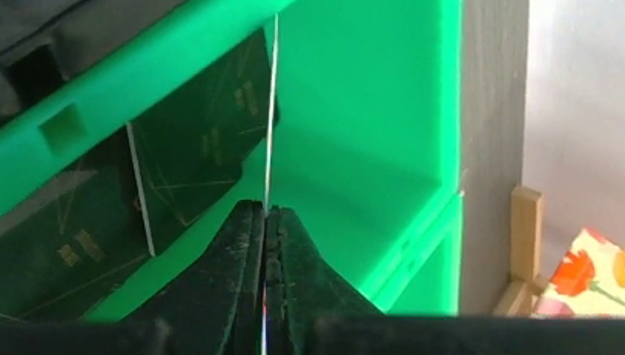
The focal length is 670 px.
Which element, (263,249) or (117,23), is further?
(263,249)

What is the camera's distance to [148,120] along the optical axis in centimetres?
19.0

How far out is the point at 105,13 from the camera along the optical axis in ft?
0.311

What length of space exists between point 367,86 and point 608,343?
7.27 inches

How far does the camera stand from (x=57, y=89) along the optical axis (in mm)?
93

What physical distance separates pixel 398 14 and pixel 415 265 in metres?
0.084

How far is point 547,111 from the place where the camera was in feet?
1.842

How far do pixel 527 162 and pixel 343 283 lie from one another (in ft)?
1.784

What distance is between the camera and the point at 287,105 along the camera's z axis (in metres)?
0.248

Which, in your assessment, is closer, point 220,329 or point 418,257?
point 220,329

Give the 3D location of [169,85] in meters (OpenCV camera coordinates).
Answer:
(-0.024, -0.015, 0.108)

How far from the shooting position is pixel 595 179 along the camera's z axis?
23.17 inches

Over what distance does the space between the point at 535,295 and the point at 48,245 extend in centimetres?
58.6

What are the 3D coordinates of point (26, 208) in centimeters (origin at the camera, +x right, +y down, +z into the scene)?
(-7.4, 0.8, 16.8)

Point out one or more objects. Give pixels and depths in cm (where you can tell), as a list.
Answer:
- thin card (272, 119)
- dark card (66, 242): 18.3 cm

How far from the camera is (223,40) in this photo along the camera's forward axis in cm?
11.4

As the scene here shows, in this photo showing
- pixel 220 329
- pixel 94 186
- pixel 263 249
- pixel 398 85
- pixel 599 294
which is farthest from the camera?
pixel 599 294

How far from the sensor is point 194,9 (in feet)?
0.351
